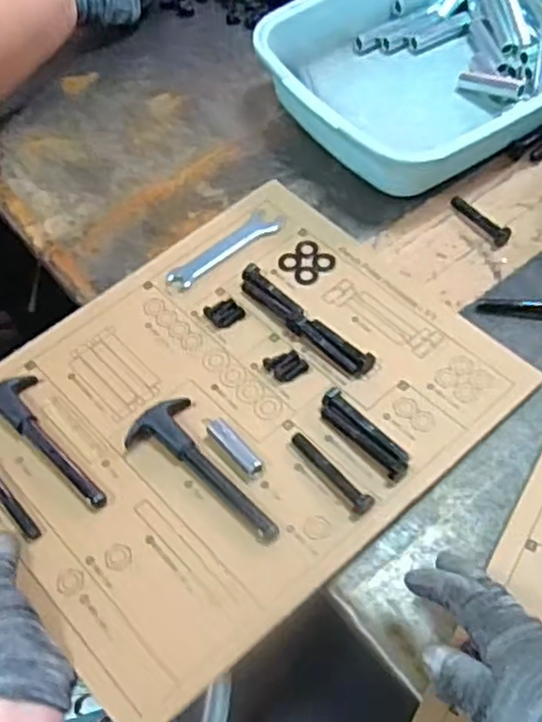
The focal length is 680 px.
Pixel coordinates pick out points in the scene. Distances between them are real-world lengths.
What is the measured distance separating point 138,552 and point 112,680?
84 millimetres

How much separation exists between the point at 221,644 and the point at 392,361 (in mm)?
244

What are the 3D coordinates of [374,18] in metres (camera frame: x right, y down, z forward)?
(0.104, -0.336, 0.752)

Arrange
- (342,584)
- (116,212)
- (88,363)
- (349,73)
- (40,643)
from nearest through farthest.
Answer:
(40,643) < (342,584) < (88,363) < (116,212) < (349,73)

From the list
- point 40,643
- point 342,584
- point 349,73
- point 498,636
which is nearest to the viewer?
point 498,636

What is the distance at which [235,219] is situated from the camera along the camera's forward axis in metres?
0.622

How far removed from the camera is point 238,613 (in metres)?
0.409

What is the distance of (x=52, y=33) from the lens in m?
0.725

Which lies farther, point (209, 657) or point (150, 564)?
point (150, 564)

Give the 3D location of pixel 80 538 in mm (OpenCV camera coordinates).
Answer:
(-128, 121, 445)

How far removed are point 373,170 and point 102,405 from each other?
301 mm

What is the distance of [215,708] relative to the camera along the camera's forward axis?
1.624 feet

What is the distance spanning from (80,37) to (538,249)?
0.533 meters

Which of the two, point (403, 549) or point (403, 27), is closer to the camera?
point (403, 549)

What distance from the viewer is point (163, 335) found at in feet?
1.813

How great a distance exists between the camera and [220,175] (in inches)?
25.96

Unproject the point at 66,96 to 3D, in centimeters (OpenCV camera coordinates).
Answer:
(-20.3, -25.5, 72.9)

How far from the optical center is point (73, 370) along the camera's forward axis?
0.536 m

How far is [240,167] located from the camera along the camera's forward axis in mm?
666

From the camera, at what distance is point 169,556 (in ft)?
1.425

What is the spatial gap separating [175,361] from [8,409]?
0.127m

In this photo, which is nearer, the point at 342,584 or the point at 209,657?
the point at 209,657

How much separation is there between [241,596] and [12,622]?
0.138m
